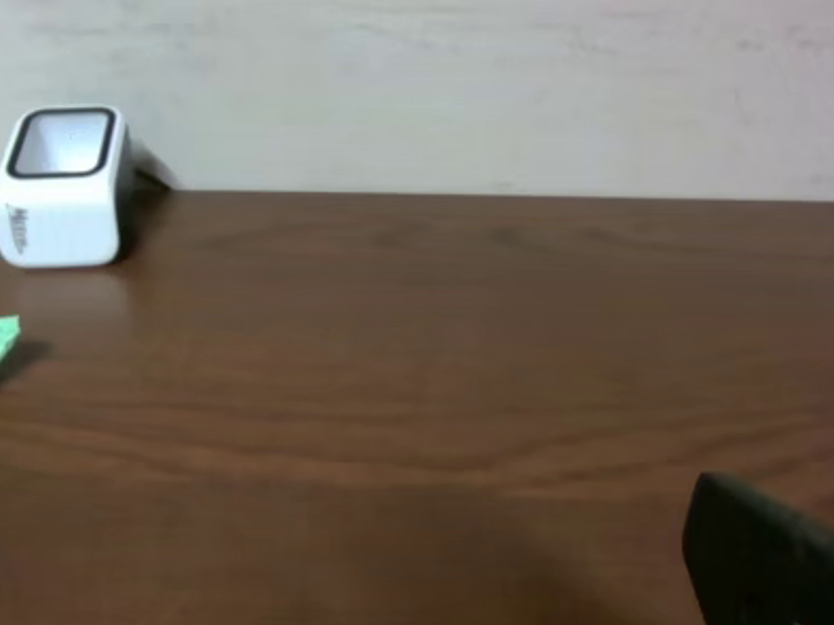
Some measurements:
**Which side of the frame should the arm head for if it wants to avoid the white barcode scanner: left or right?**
Right

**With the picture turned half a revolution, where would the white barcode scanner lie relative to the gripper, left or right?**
Right

